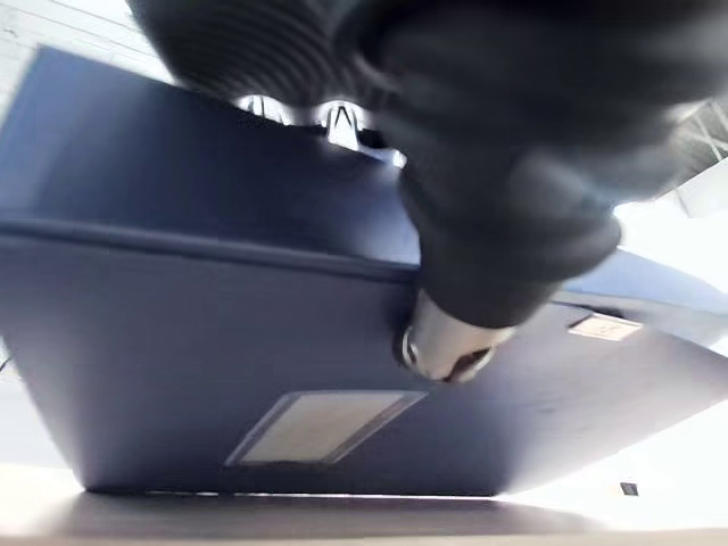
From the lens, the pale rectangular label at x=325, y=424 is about 129 mm away.
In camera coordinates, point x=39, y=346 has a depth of 82 mm.
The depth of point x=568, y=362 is 119 mm.
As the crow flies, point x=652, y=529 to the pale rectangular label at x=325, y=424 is 170 mm.
